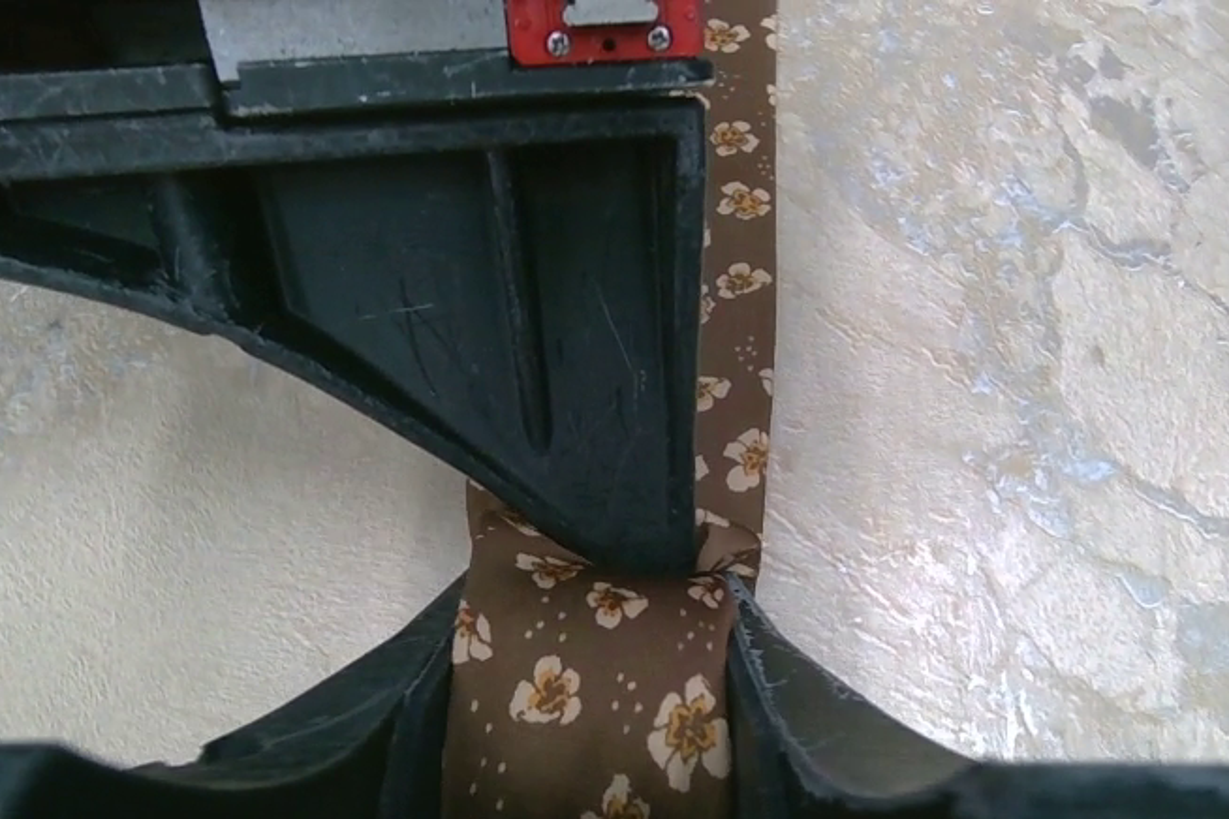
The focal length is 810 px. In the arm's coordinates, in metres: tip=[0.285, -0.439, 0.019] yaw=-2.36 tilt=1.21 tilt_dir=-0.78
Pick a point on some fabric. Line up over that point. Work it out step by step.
Fabric: pixel (587, 718)
Spot straight below the gripper: (607, 596)
Gap right in the image ~ 0.000 m
Gap up in the image ~ -0.025 m
Image right, in the arm's axes = (cos(yaw), sin(yaw)) = (cos(-2.36), sin(-2.36)) = (-0.710, -0.704)
Image up, in the arm's axes = (-sin(yaw), cos(yaw)) = (0.704, -0.710)
Move = gap right * image right + gap up * image up = 0.000 * (-0.710, -0.704) + (-0.025) * (0.704, -0.710) = (-0.018, 0.018) m
Goal = tip + move = (0.285, -0.439) + (-0.018, 0.018) = (0.267, -0.421) m
Distance to move = sqrt((-0.018)**2 + 0.018**2) = 0.025 m
Already lined up (within 0.02 m)? 0.025 >= 0.02, so no
